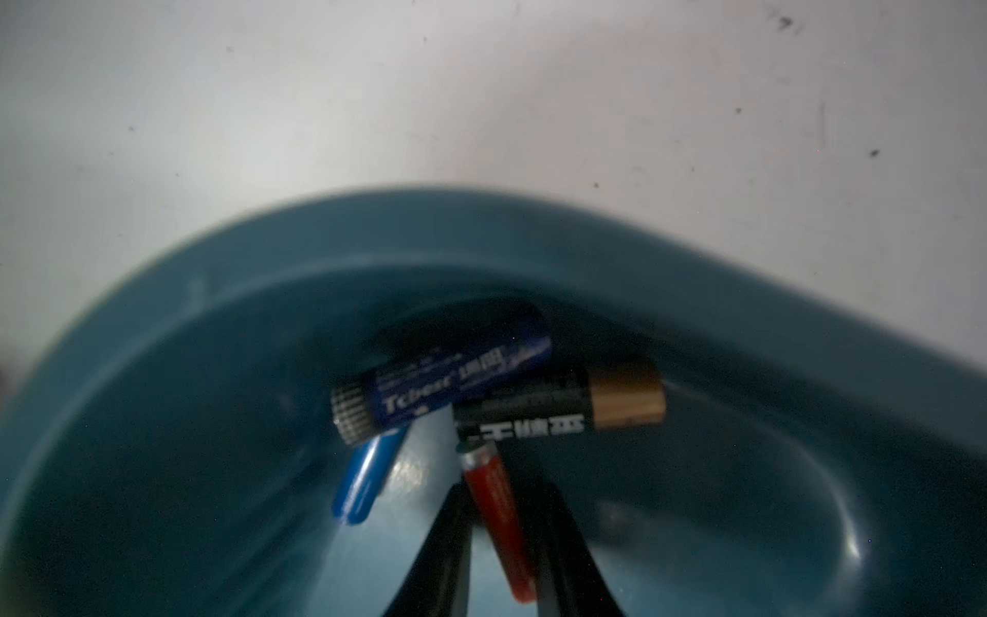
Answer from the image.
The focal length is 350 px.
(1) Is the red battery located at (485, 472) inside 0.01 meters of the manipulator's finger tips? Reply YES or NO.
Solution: NO
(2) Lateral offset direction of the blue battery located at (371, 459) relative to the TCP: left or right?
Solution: Left
